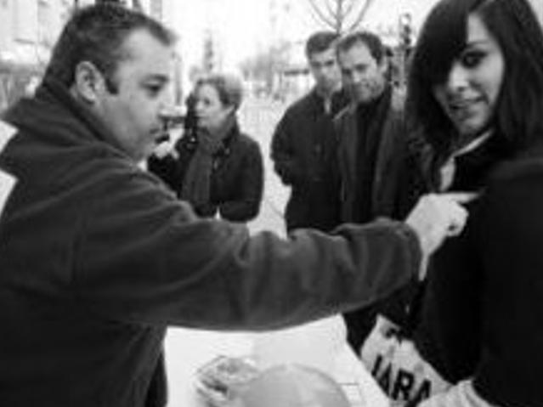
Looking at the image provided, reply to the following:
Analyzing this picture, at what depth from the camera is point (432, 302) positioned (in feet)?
5.09

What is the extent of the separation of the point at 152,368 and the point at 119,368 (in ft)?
0.65

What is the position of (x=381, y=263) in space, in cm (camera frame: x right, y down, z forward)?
(19, 11, 125)

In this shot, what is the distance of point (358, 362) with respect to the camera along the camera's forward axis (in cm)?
214

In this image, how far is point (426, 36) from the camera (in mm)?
1532

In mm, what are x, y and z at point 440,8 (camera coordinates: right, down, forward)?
(355, -410, 1494)

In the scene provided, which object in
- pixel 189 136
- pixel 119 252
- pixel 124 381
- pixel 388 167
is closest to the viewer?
pixel 119 252

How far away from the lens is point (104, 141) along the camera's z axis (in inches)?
51.1

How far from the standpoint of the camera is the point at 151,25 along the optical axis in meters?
1.41

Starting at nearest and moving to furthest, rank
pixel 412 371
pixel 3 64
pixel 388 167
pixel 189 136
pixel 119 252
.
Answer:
pixel 119 252 → pixel 412 371 → pixel 3 64 → pixel 388 167 → pixel 189 136

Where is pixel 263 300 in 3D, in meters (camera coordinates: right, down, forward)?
(-0.01, 0.16, 1.19)

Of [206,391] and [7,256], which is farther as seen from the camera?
[206,391]

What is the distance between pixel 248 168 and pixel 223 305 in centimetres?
286

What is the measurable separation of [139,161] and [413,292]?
85cm

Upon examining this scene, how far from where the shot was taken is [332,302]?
1234 mm

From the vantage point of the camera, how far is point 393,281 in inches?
50.1

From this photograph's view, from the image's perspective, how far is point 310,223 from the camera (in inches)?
171

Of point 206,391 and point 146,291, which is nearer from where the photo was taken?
point 146,291

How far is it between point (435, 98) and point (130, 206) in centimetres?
90

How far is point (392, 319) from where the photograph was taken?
210 cm

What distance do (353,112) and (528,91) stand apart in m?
2.30

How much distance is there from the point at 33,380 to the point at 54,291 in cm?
19

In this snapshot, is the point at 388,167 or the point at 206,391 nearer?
the point at 206,391
